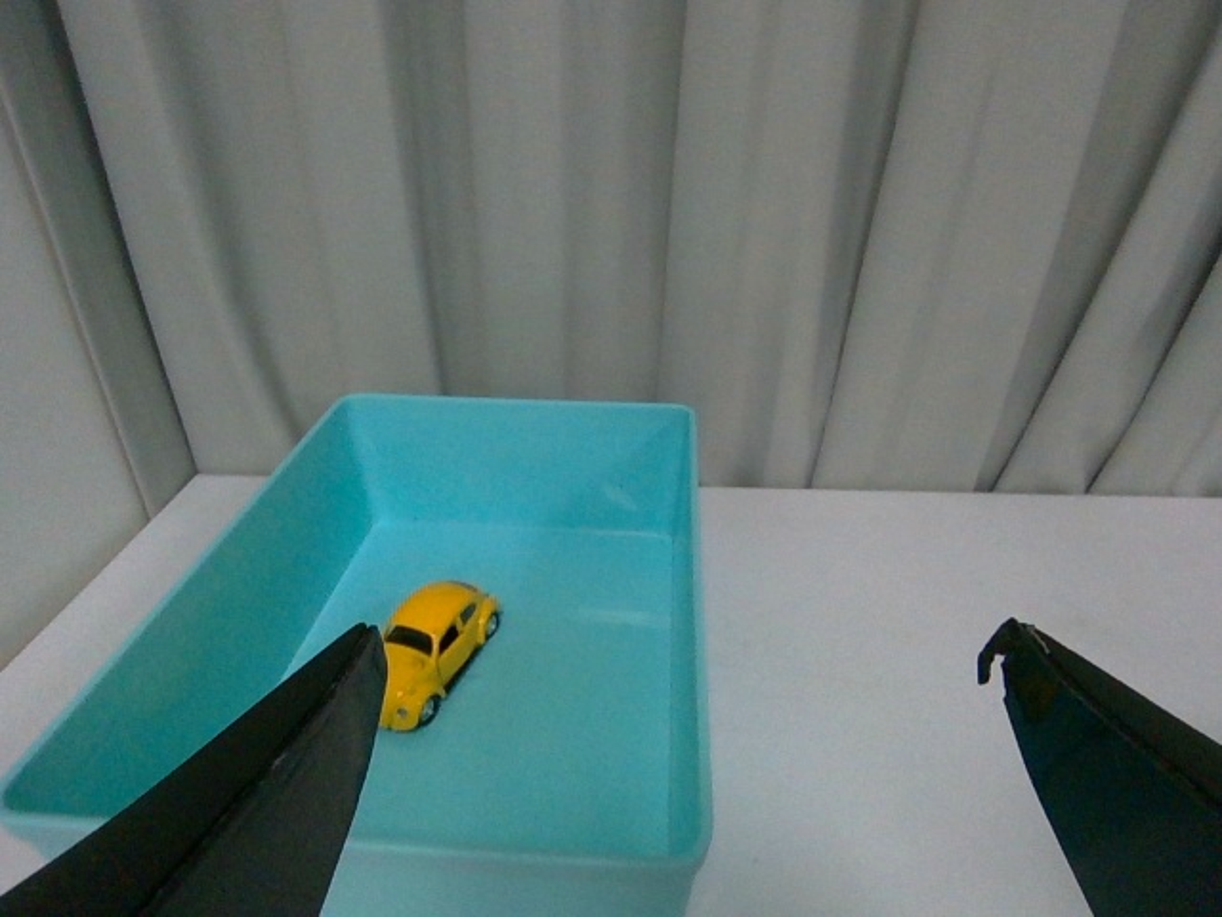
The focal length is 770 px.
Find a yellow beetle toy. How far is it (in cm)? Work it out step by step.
Pixel: (436, 654)
Edge pixels: (387, 625), (457, 676)
Size in pixels = sqrt((457 - 387)**2 + (676 - 625)**2) = 87 px
Actual size ~ 4.7 cm
Distance = focal length * actual size / size in pixels = 770 * 4.7 / 87 = 41.6 cm
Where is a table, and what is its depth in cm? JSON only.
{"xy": [900, 631], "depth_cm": 47.1}
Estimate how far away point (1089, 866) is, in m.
0.084
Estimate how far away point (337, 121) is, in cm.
43.3
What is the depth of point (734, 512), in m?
0.576
